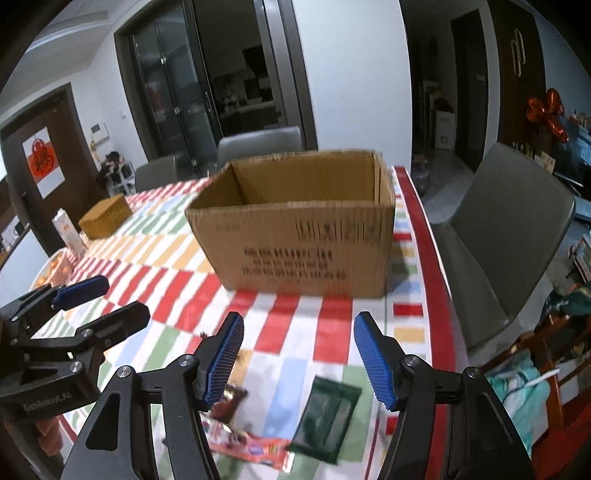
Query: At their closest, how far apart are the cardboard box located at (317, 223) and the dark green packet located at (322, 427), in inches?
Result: 4.2 inches
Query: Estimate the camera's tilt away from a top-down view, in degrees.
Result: 51 degrees
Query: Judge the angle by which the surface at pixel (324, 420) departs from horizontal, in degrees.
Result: 5 degrees
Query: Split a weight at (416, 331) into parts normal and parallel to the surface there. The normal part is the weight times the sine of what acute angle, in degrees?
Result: 90 degrees
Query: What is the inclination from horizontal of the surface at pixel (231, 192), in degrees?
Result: 90 degrees
